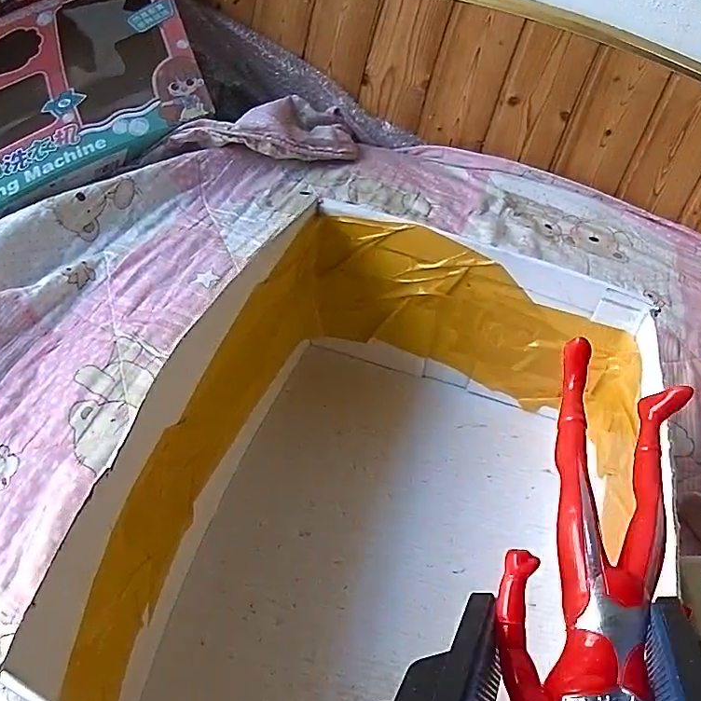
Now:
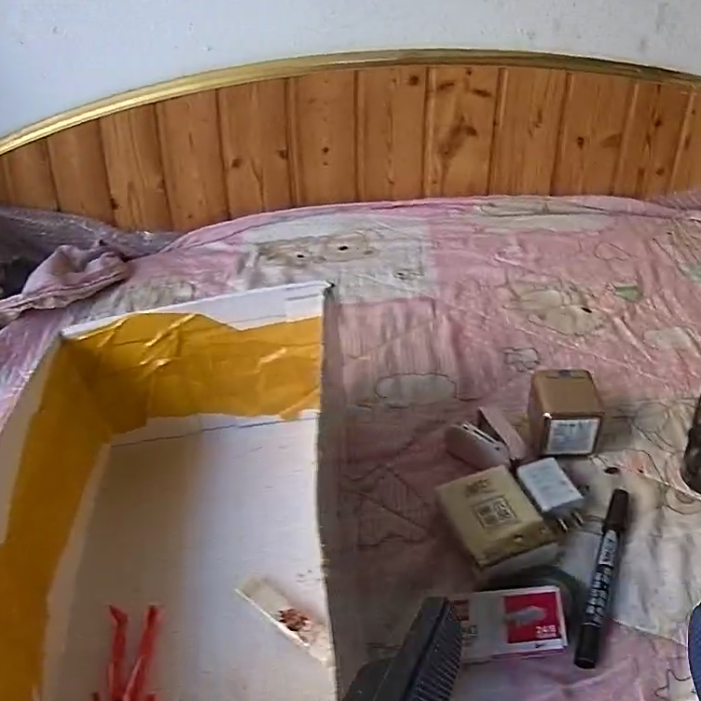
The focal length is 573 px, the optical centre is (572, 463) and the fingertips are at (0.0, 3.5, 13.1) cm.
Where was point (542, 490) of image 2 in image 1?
out of view
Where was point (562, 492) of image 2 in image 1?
out of view
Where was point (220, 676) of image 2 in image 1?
[389, 671]
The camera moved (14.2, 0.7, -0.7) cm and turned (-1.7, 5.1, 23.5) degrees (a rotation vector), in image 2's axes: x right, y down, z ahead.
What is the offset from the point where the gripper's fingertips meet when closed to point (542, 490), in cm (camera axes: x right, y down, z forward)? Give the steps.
In image 1: out of view, so can't triangulate
Depth ≈ 38.8 cm
Right of the camera = (x - centre x) · depth / focal length = (542 - 572) · 38.8 / 573 = -2.0 cm
Down from the camera = (y - centre y) · depth / focal length = (490 - 463) · 38.8 / 573 = 1.8 cm
Offset = (right, down, depth) - fingertips = (-2.0, 1.8, 38.8) - (0.0, 3.5, 13.1) = (-2.0, -1.7, 25.7) cm
Between the fingers? no
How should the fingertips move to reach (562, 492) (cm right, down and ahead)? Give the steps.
In image 1: out of view, so can't triangulate
Depth ≈ 38.8 cm
Right of the camera = (x - centre x) · depth / focal length = (562 - 572) · 38.8 / 573 = -0.7 cm
Down from the camera = (y - centre y) · depth / focal length = (492 - 463) · 38.8 / 573 = 2.0 cm
Offset = (right, down, depth) - fingertips = (-0.7, 2.0, 38.8) - (0.0, 3.5, 13.1) = (-0.7, -1.5, 25.7) cm
Between the fingers? no
